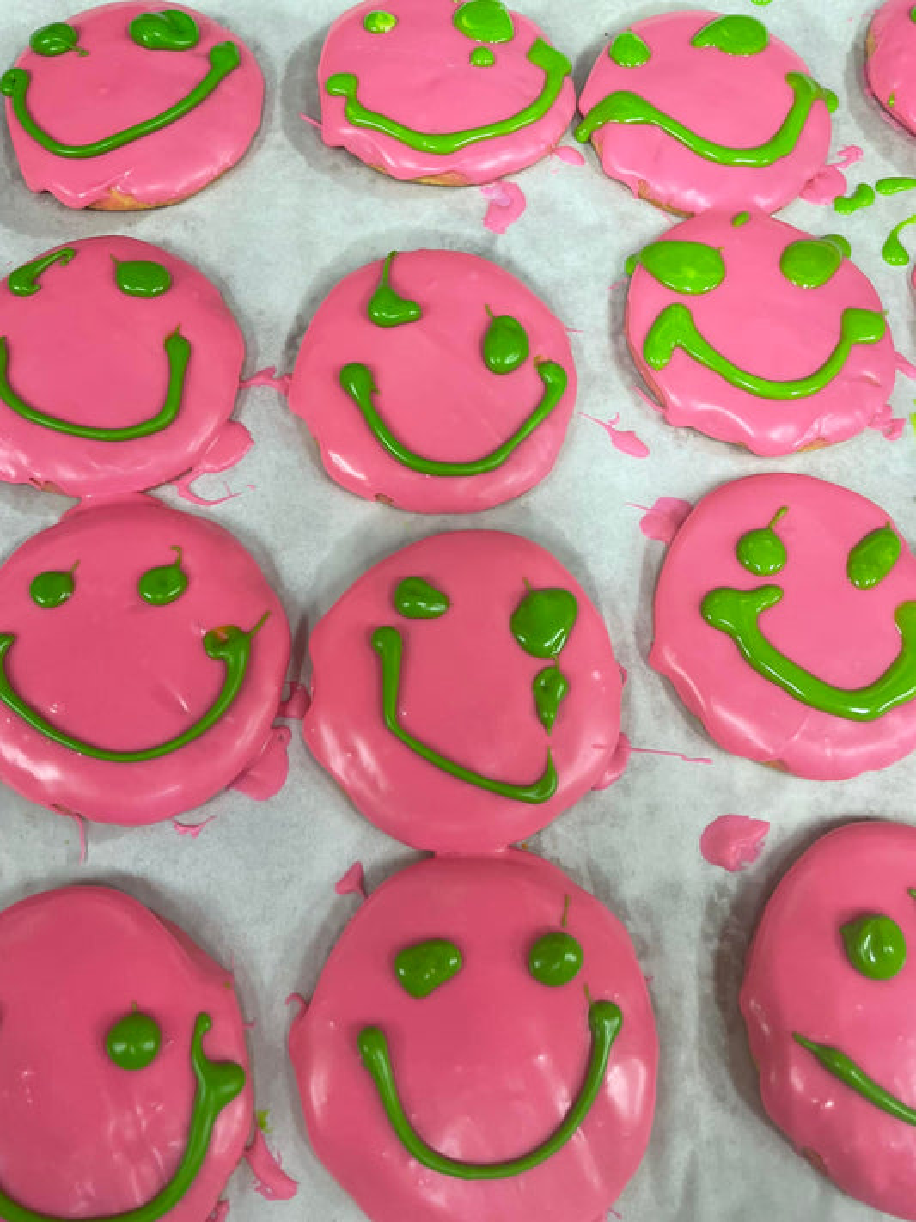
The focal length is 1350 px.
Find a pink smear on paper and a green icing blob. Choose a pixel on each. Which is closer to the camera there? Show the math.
Pink smear on paper: pixel (268, 1171), depth ≈ 34.7 cm
Green icing blob: pixel (734, 36), depth ≈ 44.3 cm
Compare the depths: 34.7 < 44.3
Answer: pink smear on paper
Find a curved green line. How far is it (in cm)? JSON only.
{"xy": [571, 1123], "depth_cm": 33.6}
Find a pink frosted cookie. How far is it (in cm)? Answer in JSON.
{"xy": [463, 693], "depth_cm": 36.5}
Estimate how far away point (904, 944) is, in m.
0.35
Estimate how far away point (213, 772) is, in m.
0.36
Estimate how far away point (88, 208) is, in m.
0.43
